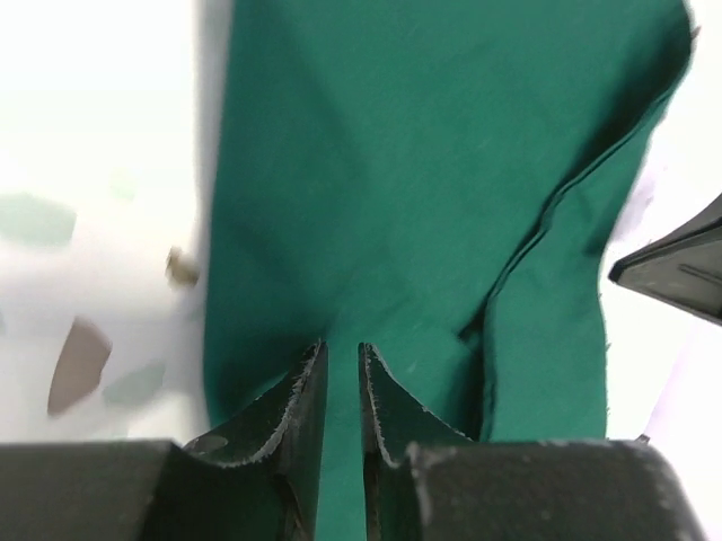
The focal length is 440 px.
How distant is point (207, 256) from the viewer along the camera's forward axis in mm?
128

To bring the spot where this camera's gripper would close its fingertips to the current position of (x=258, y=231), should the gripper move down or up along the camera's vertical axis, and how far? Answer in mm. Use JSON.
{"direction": "up", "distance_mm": 37}

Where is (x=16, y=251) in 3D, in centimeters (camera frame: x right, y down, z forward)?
(-7.9, -0.5, 9.8)

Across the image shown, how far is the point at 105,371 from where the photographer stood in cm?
12.0

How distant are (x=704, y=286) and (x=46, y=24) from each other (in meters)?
0.33

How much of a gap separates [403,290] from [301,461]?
0.11 metres

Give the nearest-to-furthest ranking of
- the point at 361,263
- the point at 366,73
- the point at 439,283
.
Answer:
1. the point at 366,73
2. the point at 361,263
3. the point at 439,283

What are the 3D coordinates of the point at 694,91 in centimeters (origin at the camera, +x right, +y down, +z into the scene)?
(25.8, -14.4, 34.4)

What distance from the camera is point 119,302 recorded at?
11.6 cm

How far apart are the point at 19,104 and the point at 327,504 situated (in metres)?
0.17

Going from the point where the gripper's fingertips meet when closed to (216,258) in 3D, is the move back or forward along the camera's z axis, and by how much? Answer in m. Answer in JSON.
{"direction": "back", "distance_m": 0.020}

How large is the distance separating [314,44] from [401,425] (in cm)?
10.3

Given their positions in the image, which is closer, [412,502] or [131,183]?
[412,502]

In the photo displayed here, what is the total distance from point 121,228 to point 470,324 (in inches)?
6.55

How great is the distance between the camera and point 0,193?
9.2 centimetres

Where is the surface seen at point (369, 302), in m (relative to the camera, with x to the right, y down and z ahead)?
(0.000, 0.011, 0.173)

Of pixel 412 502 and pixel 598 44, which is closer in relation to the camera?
pixel 412 502

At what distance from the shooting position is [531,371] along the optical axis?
10.04 inches

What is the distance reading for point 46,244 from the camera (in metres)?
0.10

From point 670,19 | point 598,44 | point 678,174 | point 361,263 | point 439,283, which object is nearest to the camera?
point 361,263

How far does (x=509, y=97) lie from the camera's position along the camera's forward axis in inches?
7.51

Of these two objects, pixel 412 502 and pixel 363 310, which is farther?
pixel 363 310

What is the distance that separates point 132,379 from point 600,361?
11.06 inches

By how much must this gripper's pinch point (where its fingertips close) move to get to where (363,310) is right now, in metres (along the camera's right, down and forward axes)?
(0.006, -0.010, 0.024)

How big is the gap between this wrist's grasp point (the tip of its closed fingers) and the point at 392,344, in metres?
0.05

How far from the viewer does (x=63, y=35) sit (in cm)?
9.0

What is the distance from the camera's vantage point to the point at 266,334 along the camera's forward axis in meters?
0.15
